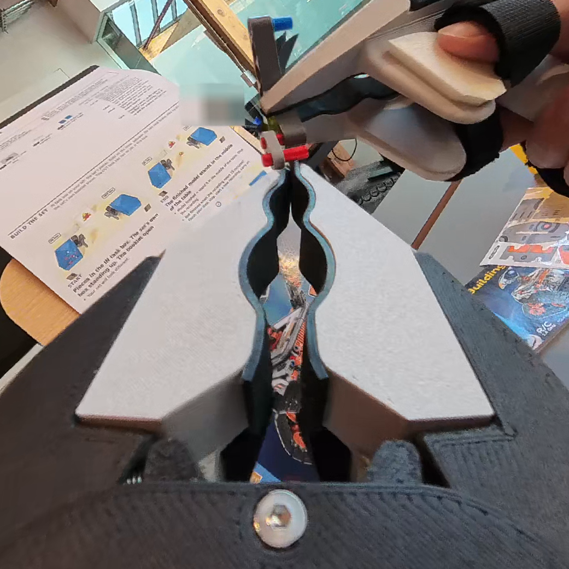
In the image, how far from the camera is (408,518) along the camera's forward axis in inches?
2.16

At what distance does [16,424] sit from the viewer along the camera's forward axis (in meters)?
0.069

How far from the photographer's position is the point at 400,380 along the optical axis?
0.239 feet

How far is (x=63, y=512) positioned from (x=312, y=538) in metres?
0.029

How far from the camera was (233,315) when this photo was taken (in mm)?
84

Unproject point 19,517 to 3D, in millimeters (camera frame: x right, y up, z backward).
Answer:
(-32, -27, -60)

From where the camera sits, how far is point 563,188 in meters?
0.175

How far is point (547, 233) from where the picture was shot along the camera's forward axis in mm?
455

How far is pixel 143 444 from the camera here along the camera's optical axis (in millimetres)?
67

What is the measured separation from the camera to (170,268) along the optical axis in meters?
0.094

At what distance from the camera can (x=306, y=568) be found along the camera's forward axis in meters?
0.052

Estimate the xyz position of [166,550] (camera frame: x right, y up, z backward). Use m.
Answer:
(-0.013, -0.028, -0.054)

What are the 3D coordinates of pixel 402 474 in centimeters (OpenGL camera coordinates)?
(1.6, -2.4, -6.2)
